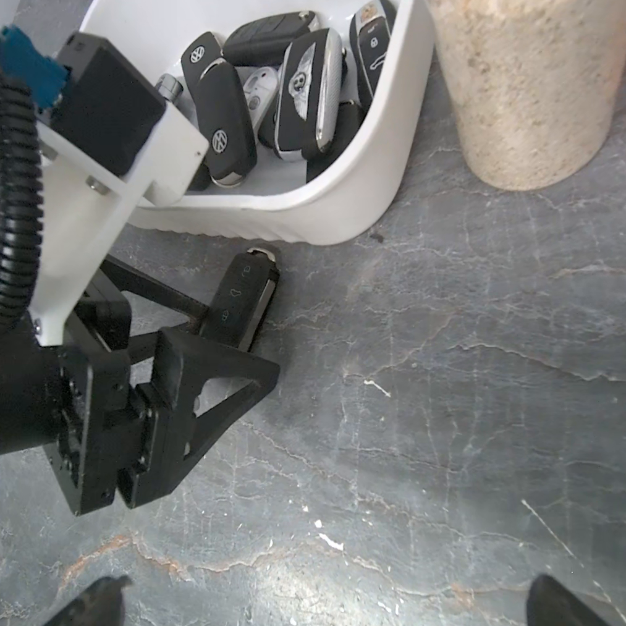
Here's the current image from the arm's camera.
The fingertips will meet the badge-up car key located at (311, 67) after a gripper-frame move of 1.0 centimetres left, 11.5 centimetres up and 20.4 centimetres forward.
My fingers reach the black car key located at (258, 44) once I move 4.6 centimetres left, 13.1 centimetres up and 25.5 centimetres forward.
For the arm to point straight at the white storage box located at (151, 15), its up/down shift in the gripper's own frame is 15.4 centimetres up.
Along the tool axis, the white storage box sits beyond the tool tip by 30.1 centimetres.
